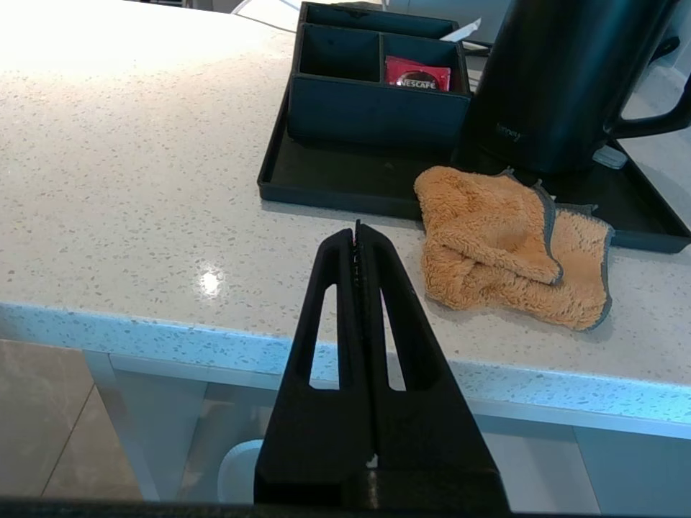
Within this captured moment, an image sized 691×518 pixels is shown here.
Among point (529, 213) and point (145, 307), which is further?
point (529, 213)

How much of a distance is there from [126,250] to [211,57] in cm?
34.9

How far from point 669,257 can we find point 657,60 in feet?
1.290

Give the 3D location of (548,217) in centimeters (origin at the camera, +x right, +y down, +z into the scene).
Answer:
(13.6, -2.8, 31.4)

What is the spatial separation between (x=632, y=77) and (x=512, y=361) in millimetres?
283

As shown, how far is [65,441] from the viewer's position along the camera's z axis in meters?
1.003

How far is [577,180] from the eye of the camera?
0.432m

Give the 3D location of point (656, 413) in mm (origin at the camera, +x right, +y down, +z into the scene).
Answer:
(192, 96, 290)

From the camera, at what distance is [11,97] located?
1.371ft

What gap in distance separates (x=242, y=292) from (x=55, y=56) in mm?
431

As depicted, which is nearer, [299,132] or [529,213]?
[529,213]

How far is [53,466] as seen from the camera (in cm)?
96.5

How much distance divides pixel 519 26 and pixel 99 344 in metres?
0.414

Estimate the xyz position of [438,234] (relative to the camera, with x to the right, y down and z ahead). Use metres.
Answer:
(0.058, -0.015, 0.293)

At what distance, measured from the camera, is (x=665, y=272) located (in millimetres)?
353

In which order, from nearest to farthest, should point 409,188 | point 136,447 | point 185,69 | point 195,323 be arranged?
1. point 195,323
2. point 409,188
3. point 136,447
4. point 185,69

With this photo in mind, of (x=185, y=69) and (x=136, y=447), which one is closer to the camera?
(x=136, y=447)

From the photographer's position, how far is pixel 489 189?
1.087ft

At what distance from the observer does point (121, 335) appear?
0.854ft

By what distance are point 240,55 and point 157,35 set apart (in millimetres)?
125

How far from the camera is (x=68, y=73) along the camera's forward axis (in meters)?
0.470

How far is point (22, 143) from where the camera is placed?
36.4 centimetres

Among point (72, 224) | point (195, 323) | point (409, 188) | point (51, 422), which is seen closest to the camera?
point (195, 323)
